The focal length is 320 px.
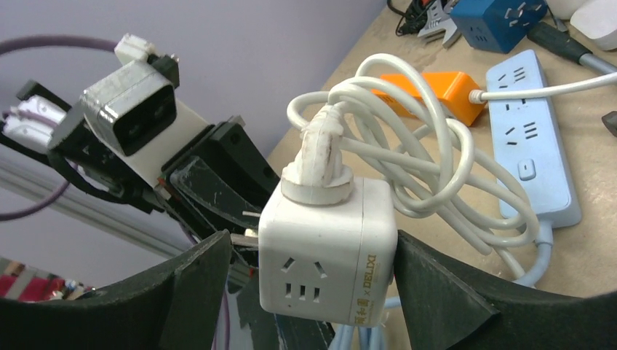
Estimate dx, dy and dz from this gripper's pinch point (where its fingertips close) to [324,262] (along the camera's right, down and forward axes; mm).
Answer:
(6, 7, -23)

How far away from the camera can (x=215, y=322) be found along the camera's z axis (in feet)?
0.401

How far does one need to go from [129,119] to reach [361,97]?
12.1 centimetres

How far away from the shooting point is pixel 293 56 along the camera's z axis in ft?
2.293

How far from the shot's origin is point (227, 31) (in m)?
0.644

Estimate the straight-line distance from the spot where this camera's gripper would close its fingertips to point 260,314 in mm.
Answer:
324

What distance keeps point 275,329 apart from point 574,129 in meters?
0.364

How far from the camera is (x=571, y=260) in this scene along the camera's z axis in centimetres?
20.6

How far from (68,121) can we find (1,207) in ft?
2.117

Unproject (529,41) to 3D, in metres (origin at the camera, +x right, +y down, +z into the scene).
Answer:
(0.228, -0.146, 0.331)

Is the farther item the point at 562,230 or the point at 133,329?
the point at 562,230

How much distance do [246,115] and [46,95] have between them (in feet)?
1.181

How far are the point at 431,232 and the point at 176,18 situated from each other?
0.610 metres

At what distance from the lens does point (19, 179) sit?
2.033 ft

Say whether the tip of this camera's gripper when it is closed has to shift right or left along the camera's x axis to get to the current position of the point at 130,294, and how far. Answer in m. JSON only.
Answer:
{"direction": "left", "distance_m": 0.039}

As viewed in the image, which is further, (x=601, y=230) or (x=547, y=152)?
(x=547, y=152)

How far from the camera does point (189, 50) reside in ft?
2.087

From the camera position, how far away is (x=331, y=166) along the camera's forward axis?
0.425 ft

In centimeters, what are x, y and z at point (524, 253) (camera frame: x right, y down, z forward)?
(15.4, 5.4, 22.9)

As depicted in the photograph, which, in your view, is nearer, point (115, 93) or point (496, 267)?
point (115, 93)

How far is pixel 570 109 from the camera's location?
0.849 ft

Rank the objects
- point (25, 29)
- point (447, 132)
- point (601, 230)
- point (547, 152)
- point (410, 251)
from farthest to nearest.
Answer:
point (25, 29) > point (547, 152) > point (601, 230) > point (447, 132) > point (410, 251)

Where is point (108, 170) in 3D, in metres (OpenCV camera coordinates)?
(-0.157, -0.006, 0.239)

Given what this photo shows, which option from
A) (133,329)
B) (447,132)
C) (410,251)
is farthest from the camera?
(447,132)

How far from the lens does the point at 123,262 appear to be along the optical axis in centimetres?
78.7

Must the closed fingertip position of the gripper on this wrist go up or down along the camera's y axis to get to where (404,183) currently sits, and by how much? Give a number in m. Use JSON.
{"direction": "up", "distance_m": 0.024}

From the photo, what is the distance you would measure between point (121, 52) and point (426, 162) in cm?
17.9
